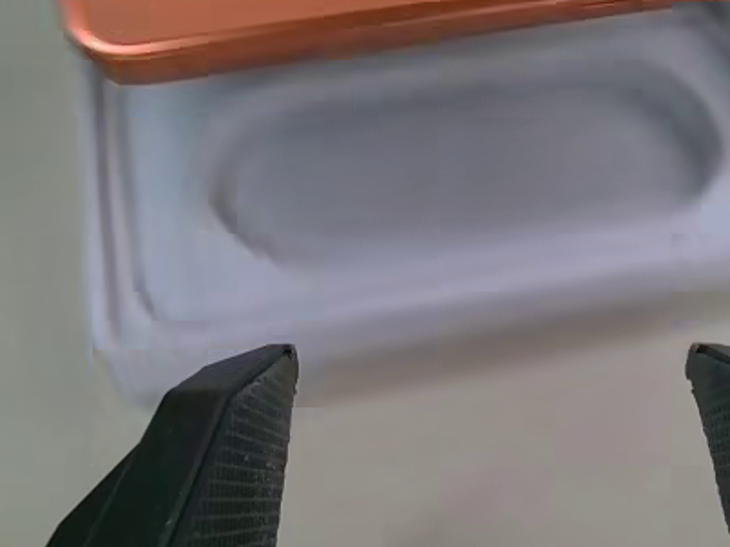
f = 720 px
Pixel (596, 98) — depth?
(a) 4 inches
(b) 8 inches
b
From the viewpoint of this shot, is pixel (473, 214) under 4 inches away?
(a) No
(b) Yes
a
Please determine how far apart pixel (377, 15) and pixel (473, 214) are.
(a) 4 inches
(b) 2 inches
(c) 1 inch
(d) 7 inches
b
So how far is pixel (596, 98) from pixel (243, 537)?
(a) 4 inches
(b) 7 inches
b
which of pixel (243, 537) and pixel (377, 15) does the camera see from farther away
(a) pixel (377, 15)
(b) pixel (243, 537)
a
Can you tell how far pixel (384, 345) is from the camera?
(a) 2 inches
(b) 6 inches
(c) 3 inches
b
What is the depth value of pixel (240, 468)?
(a) 3 inches
(b) 6 inches
a
